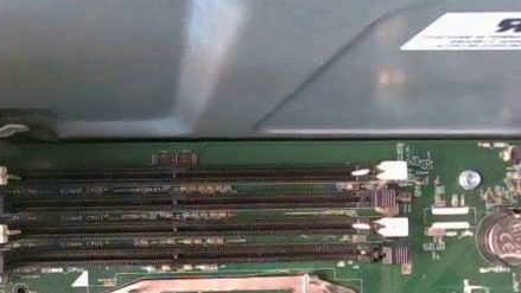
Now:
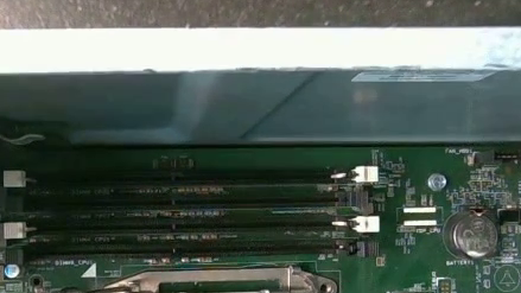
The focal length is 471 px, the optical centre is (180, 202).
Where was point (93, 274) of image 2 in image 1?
[84, 283]
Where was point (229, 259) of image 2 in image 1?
[237, 266]
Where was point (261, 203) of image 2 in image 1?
[273, 203]
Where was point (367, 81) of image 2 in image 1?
[419, 49]
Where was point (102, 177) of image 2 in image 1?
[95, 174]
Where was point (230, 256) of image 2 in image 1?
[239, 263]
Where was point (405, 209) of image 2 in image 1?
[434, 210]
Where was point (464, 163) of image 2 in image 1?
[500, 158]
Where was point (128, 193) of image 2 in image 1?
[124, 192]
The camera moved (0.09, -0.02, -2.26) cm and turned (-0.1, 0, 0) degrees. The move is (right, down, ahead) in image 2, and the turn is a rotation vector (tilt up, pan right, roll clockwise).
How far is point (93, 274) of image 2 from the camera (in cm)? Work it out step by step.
Match in image 1: (84, 283)
Lens distortion: small
Corrected for the turn = (84, 283) rotated by (0.1, 0, 0) degrees = (84, 282)
Parallax in x = 84 - 93 = -9 px, too small to triangulate
Depth by eye ≈ 20.3 cm
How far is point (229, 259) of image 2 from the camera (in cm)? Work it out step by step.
Match in image 1: (237, 266)
Lens distortion: small
Corrected for the turn = (237, 266) rotated by (0.1, 0, 0) degrees = (237, 265)
Parallax in x = 237 - 229 = 8 px, too small to triangulate
Depth by eye ≈ 20.5 cm
